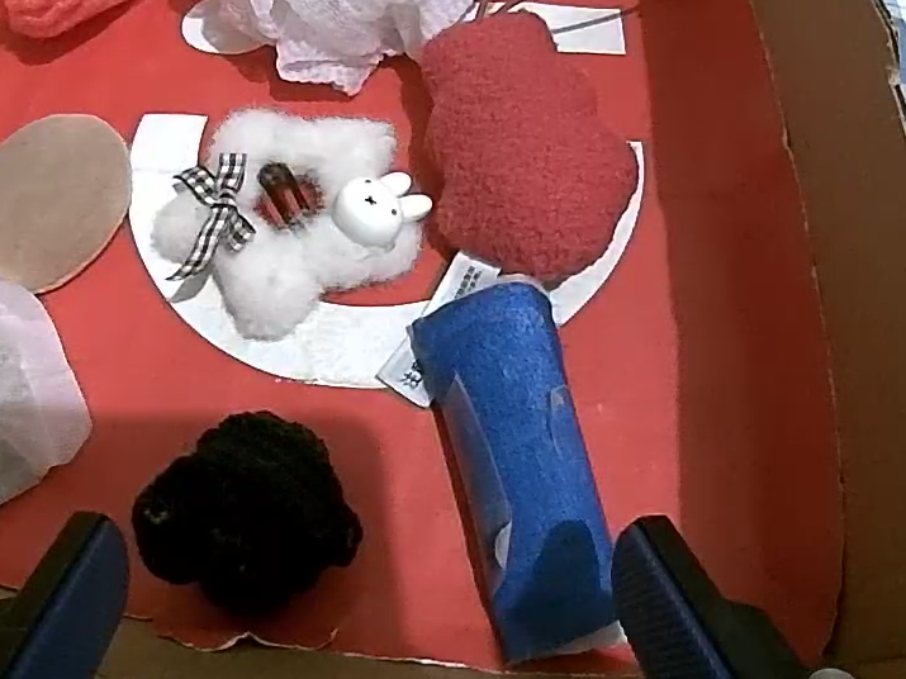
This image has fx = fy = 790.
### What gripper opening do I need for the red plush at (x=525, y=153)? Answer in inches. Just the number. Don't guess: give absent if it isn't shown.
1.8

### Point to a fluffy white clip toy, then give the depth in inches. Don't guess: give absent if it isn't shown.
(x=297, y=236), 6.9 in

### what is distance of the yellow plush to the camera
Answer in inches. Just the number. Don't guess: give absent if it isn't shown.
absent

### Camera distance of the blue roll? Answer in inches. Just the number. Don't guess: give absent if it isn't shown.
5.6

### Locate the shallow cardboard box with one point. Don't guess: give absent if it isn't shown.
(x=892, y=223)

